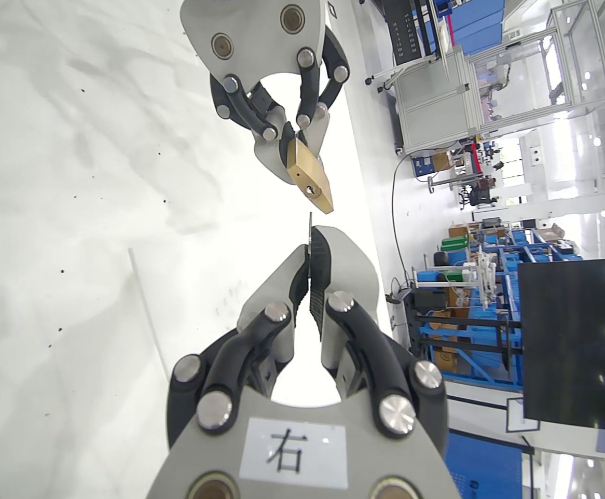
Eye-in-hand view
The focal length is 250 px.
If I drew a straight line from point (x=242, y=21) to the keyhole at pixel (x=311, y=190), how long would it be? Tell me briefly.
Roughly 104 mm.

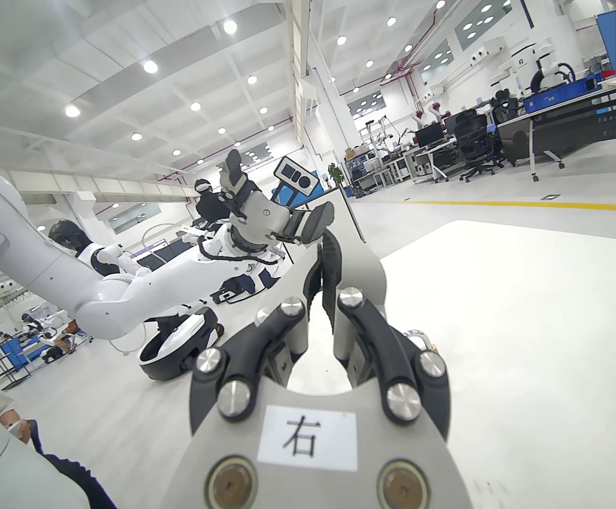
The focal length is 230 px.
If I drew a straight line from point (x=372, y=221) to point (x=164, y=179), how long would it be? Tell me briefly.
Roughly 5618 mm.

